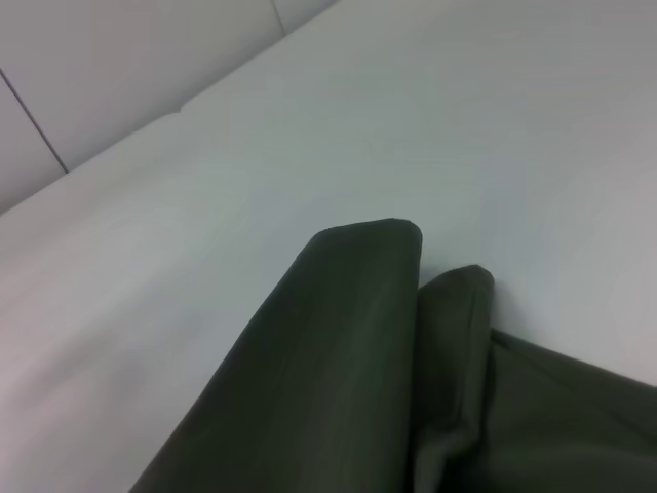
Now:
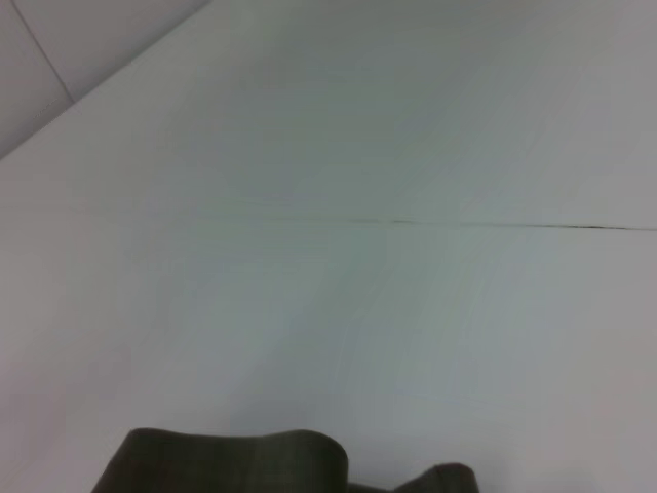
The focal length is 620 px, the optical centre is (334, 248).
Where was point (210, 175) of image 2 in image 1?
[412, 107]
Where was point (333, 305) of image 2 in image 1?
[525, 229]
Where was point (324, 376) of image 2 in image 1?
[512, 285]
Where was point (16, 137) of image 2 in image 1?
[235, 61]
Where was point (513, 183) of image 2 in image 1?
out of view
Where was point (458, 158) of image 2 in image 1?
out of view
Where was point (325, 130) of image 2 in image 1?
[530, 74]
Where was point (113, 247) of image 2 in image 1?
[321, 160]
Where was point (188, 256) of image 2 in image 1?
[388, 174]
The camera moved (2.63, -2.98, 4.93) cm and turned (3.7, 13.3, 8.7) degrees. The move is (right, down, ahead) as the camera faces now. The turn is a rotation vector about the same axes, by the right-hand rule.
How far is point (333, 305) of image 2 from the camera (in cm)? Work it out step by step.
In image 1: (525, 229)
Lens distortion: small
Without the rotation = (525, 229) rotated by (-3.7, -13.3, -8.7) degrees = (374, 252)
Parallax in y = 252 − 305 = -53 px
Pixels from centre = 252 − 248 = 4 px
Depth = (focal length × move down − pixels from centre × move ahead) ÷ parallax = (620 × (-2.98) − 4 × 4.93) ÷ (-53) = (-1847.6 − 19.72) ÷ (-53) = -1867.32 ÷ (-53) = 35.2 cm
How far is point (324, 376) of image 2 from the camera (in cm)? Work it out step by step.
In image 1: (512, 285)
Lens distortion: small
Without the rotation = (512, 285) rotated by (-3.7, -13.3, -8.7) degrees = (371, 307)
Parallax in y = 307 − 376 = -69 px
Pixels from centre = 307 − 248 = 59 px
Depth = (focal length × move down − pixels from centre × move ahead) ÷ parallax = (620 × (-2.98) − 59 × 4.93) ÷ (-69) = (-1847.6 − 290.87) ÷ (-69) = -2138.47 ÷ (-69) = 31.0 cm
